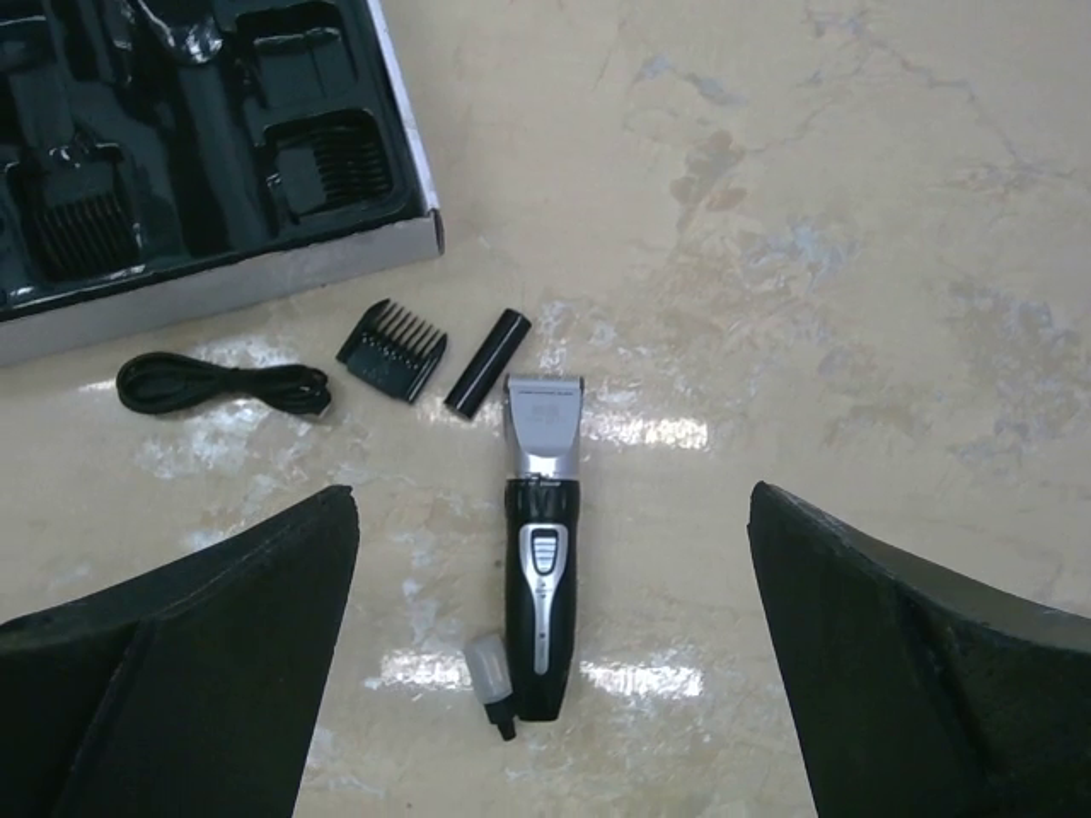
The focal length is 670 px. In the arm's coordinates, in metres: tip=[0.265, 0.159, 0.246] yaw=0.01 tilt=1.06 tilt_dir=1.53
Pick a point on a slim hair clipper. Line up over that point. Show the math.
Slim hair clipper: pixel (542, 408)
Spot straight below the gripper: (521, 524)
Gap right in the picture ≈ 0.011 m
Gap up in the picture ≈ 0.062 m
Picture right, in the arm's axes = (cos(yaw), sin(yaw)) = (cos(0.01), sin(0.01)) = (1.000, 0.010)
Picture up, in the arm's axes = (-sin(yaw), cos(yaw)) = (-0.010, 1.000)
Move = gap right × picture right + gap up × picture up = 0.011 × (1.000, 0.010) + 0.062 × (-0.010, 1.000) = (0.010, 0.062) m
Target = tip + move = (0.265, 0.159) + (0.010, 0.062) = (0.275, 0.221) m
Length of the move = √(0.010² + 0.062²) = 0.063 m
Lined up to begin with (within 0.02 m)? 0.063 ≥ 0.02, so no
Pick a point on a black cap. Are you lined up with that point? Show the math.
Black cap: pixel (483, 374)
Spot straight below the gripper: (521, 524)
Gap right in the picture ≈ -0.022 m
Gap up in the picture ≈ 0.083 m
Picture right, in the arm's axes = (cos(yaw), sin(yaw)) = (cos(0.01), sin(0.01)) = (1.000, 0.010)
Picture up, in the arm's axes = (-sin(yaw), cos(yaw)) = (-0.010, 1.000)
Move = gap right × picture right + gap up × picture up = -0.022 × (1.000, 0.010) + 0.083 × (-0.010, 1.000) = (-0.023, 0.083) m
Target = tip + move = (0.265, 0.159) + (-0.023, 0.083) = (0.242, 0.242) m
Length of the move = √((-0.023)² + 0.083²) = 0.086 m
Lined up (within 0.02 m)? 0.086 ≥ 0.02, so no
